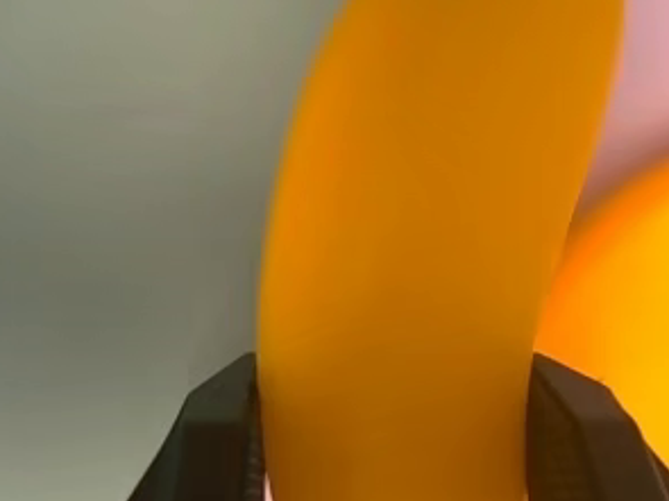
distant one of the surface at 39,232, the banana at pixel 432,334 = surface at 39,232
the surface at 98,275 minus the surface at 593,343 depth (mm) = -40
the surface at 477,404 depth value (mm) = 111
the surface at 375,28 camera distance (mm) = 107
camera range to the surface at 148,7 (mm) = 165
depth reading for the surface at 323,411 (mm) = 110
